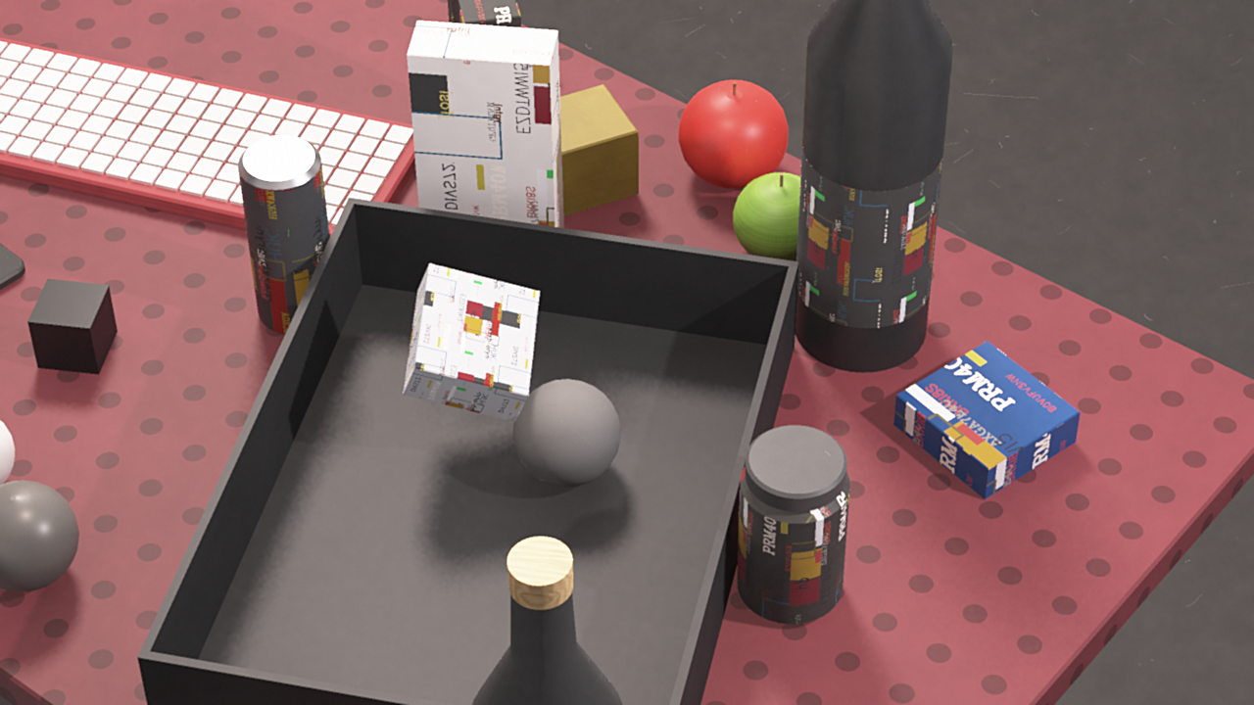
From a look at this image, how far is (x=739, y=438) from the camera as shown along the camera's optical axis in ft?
5.644

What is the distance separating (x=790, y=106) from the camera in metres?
2.940

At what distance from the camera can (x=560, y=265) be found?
1774 millimetres

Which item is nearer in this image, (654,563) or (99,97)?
(654,563)

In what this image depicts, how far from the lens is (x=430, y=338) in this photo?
1.650 metres

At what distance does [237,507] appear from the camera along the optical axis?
1625mm

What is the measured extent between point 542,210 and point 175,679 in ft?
1.474

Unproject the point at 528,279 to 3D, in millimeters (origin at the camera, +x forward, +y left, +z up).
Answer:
(1789, 65, 48)

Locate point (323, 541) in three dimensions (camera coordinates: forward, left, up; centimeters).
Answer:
(165.9, 18.5, -11.6)

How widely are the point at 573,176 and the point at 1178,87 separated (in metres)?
1.283

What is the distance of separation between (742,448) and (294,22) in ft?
2.026

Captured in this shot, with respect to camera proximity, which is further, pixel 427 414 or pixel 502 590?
pixel 427 414

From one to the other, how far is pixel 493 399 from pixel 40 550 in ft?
0.931

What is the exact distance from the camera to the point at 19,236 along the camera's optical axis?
187.0 cm

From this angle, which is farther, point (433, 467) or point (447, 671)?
point (433, 467)

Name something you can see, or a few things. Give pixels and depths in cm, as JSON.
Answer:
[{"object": "ball", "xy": [566, 433], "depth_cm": 164.5}, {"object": "keyboard", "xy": [175, 136], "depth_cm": 192.0}]

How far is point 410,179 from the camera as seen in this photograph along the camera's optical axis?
191.0 centimetres

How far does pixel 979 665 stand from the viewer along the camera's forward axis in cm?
158.9
